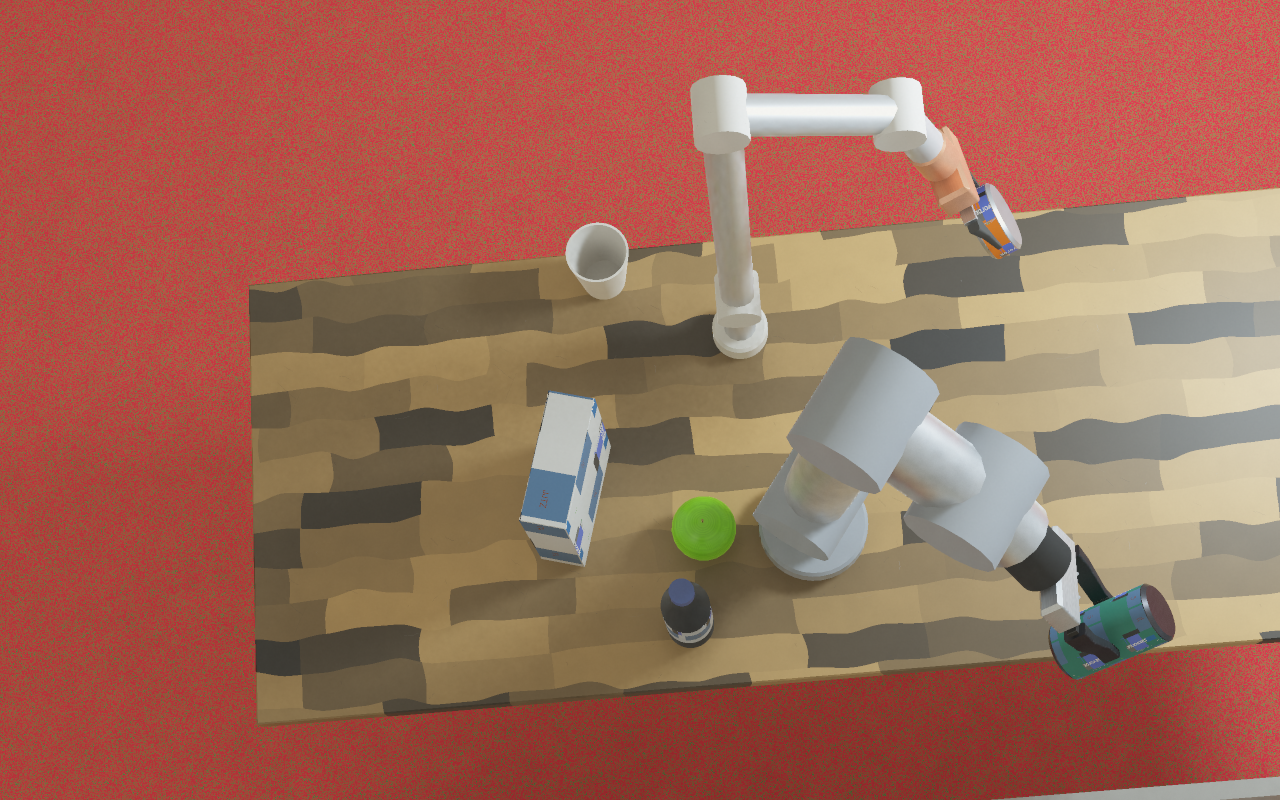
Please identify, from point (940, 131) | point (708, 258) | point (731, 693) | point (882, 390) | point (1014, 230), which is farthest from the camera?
point (731, 693)

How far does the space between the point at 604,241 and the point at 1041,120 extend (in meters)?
1.133

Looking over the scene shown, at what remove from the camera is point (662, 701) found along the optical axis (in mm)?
3196

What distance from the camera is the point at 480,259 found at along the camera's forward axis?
11.255ft

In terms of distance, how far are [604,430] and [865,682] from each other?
88.6cm

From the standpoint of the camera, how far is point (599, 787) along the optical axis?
3.165 meters

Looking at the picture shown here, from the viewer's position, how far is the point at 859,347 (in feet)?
6.295

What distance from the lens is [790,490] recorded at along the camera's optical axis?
228.2 cm

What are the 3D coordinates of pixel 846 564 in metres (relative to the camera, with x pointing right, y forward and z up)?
(0.260, 2.500, -0.207)

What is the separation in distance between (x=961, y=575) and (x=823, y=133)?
28.99 inches

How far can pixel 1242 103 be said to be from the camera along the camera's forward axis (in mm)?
3410

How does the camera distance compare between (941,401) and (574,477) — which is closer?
(574,477)

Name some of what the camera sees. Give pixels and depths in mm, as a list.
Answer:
- can (1120, 626): 2104 mm
- box (566, 478): 2357 mm

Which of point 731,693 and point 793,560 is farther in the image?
point 731,693

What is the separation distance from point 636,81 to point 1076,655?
1675 millimetres

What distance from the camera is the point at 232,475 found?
3.354 m

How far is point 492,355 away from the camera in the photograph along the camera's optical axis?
8.678 feet

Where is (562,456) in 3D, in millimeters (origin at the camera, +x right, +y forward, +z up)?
(-92, 2365, -67)
